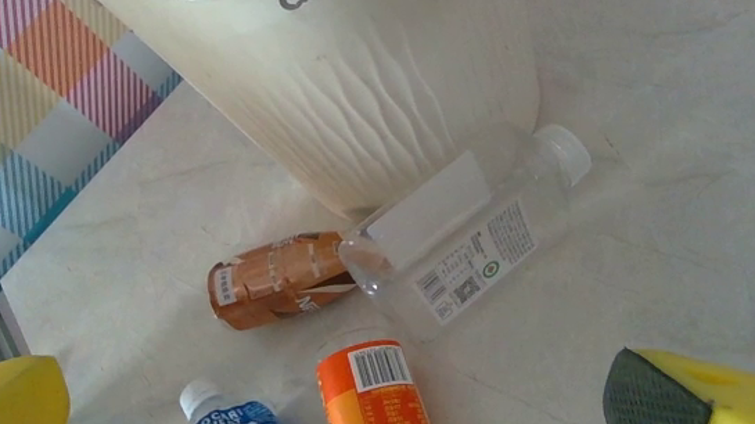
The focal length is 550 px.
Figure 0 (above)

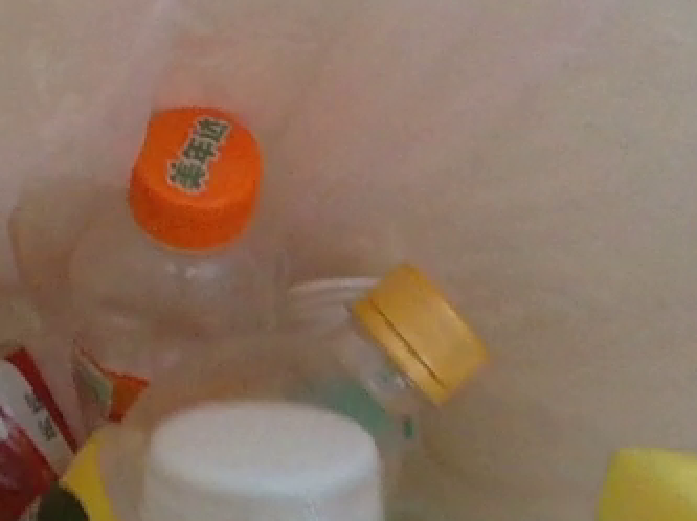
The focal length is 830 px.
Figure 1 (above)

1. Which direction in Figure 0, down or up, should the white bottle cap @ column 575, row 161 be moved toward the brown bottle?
down
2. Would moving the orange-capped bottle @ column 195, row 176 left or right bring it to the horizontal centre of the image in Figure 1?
right
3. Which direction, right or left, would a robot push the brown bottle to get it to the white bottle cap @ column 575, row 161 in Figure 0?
right
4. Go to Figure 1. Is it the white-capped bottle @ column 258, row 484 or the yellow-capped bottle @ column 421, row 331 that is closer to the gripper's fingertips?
the white-capped bottle
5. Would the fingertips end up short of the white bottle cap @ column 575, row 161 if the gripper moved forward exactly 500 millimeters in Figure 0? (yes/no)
no
